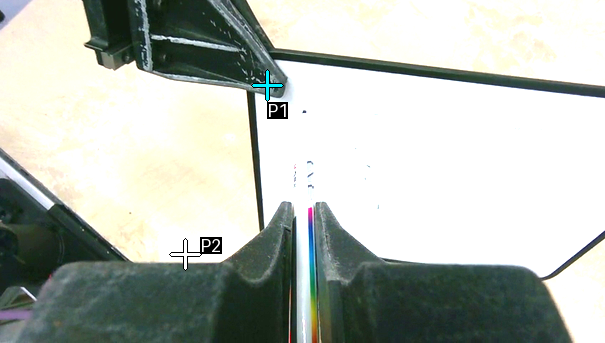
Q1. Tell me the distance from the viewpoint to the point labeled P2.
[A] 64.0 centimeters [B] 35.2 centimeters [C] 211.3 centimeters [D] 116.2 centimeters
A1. B

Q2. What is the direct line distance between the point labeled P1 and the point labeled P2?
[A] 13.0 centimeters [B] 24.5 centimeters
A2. B

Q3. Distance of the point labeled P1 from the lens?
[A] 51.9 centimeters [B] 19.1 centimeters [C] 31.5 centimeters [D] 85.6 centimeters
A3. B

